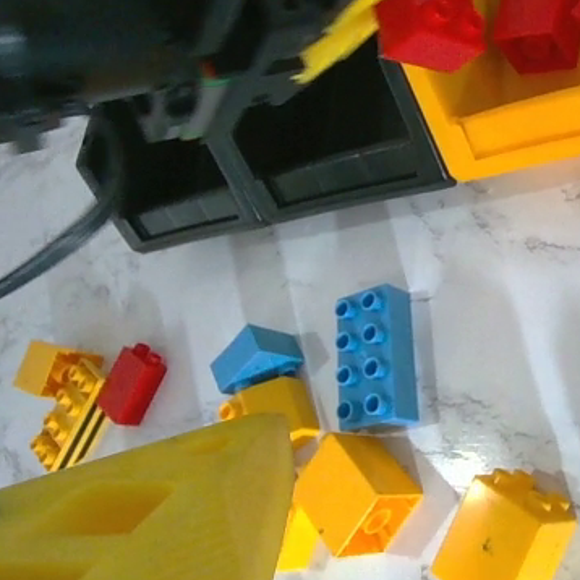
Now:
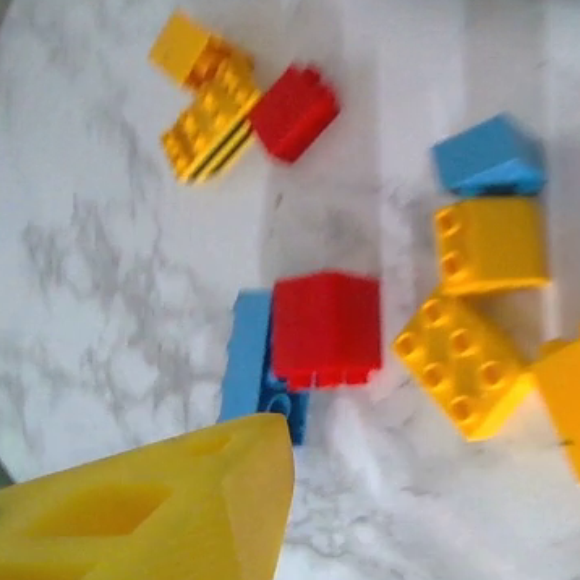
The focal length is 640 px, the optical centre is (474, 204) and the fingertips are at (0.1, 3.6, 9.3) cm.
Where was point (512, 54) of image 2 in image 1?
[267, 284]
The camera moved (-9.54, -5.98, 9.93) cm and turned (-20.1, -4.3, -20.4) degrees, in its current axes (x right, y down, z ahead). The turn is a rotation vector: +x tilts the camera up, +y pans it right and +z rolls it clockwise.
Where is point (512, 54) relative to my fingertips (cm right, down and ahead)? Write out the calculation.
Same point in image 1: (267, 284)
Lens distortion: small
With the camera's turn undone = (267, 284) rotated by (20.1, 4.3, 20.4) degrees = (337, -9)
Disparity in x = 337 - 512 = -175 px
Pixels from centre = 337 - 474 = -137 px
Depth = (focal length * move right - pixels from centre * move ahead) / disparity = (640 * (-9.54) - (-137) * 9.93) / (-175) = (-6105.6 - (-1360.41)) / (-175) = -4745.19 / (-175) = 27.1 cm
Right of the camera = (x - centre x) * depth / focal length = (512 - 474) * 27.1 / 640 = 1.6 cm
Down from the camera = (y - centre y) * depth / focal length = (54 - 204) * 27.1 / 640 = -6.4 cm
Offset = (right, down, depth) - fingertips = (1.6, -6.4, 27.1) - (0.1, 3.6, 9.3) = (1.5, -10.0, 17.8) cm
Between the fingers? no
